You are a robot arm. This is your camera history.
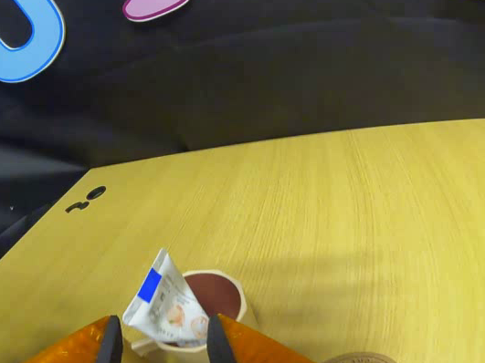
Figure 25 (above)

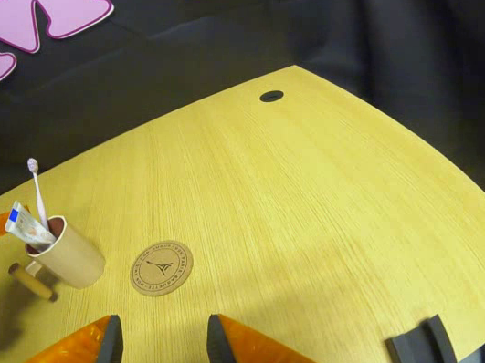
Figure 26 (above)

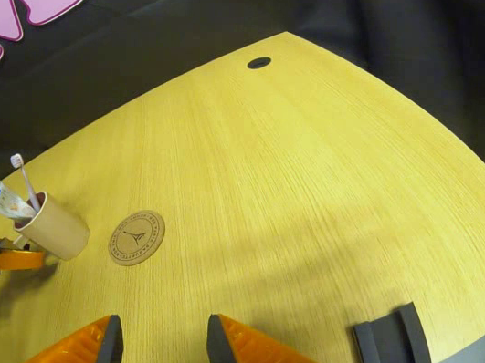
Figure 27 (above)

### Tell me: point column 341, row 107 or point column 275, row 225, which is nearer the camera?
Point column 275, row 225

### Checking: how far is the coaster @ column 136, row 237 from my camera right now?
About 14.1 in

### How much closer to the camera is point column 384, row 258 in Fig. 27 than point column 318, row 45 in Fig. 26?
18.6 in

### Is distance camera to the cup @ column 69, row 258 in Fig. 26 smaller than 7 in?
Nope

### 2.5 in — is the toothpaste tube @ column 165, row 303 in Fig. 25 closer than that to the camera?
Nope

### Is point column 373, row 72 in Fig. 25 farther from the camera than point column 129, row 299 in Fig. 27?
Yep

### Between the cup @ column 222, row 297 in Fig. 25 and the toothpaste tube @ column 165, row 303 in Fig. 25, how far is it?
About 3.3 in

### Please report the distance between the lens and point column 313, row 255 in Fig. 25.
About 12.2 in

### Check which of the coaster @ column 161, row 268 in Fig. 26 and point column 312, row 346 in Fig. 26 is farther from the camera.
The coaster @ column 161, row 268 in Fig. 26

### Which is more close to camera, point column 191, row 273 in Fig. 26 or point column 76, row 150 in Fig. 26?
Point column 191, row 273 in Fig. 26

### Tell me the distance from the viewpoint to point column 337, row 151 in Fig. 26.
About 16.8 in

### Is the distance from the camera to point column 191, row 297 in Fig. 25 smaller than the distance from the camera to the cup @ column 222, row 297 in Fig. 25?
Yep

